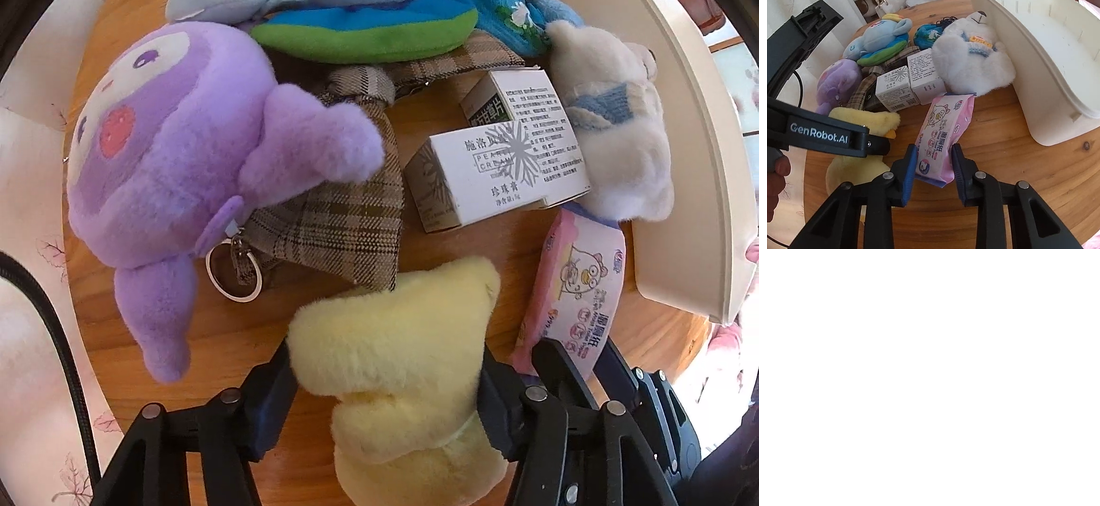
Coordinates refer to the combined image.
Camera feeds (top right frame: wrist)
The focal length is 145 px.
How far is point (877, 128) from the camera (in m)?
0.12
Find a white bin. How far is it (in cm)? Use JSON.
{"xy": [1046, 58], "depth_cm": 6.2}
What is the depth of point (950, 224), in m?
0.10
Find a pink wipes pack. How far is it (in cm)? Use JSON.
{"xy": [944, 132], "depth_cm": 11.0}
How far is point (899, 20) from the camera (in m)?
0.18
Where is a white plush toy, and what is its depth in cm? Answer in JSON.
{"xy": [979, 43], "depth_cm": 12.1}
